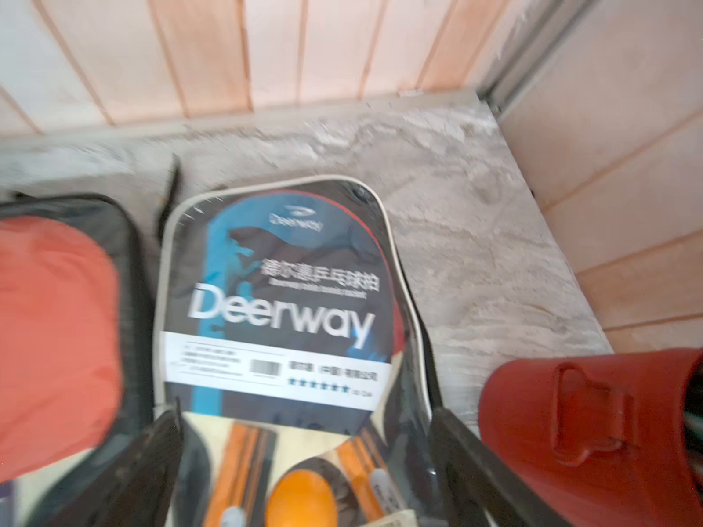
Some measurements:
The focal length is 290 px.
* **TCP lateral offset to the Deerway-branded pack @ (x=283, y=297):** 0.019 metres to the left
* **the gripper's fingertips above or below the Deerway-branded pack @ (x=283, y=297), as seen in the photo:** below
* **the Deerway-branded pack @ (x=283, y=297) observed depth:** 0.189 metres
